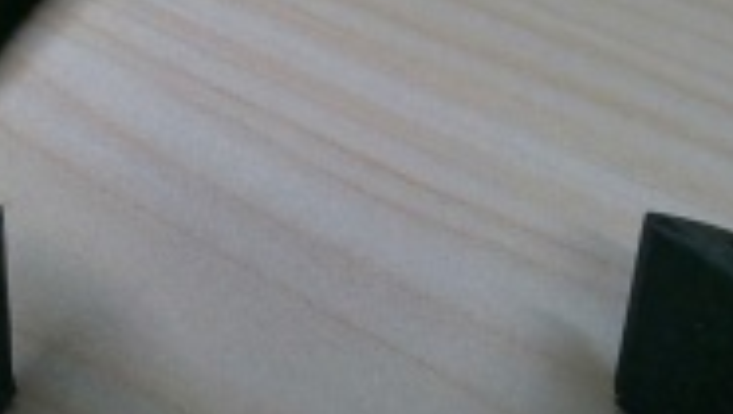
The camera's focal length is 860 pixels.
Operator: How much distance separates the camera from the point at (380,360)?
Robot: 10.8 cm
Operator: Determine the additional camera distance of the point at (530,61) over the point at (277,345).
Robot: 2.8 cm
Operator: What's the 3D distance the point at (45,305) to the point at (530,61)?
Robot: 8.0 cm
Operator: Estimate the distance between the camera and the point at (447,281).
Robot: 11.5 cm
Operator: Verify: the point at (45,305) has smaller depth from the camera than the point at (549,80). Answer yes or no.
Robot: yes
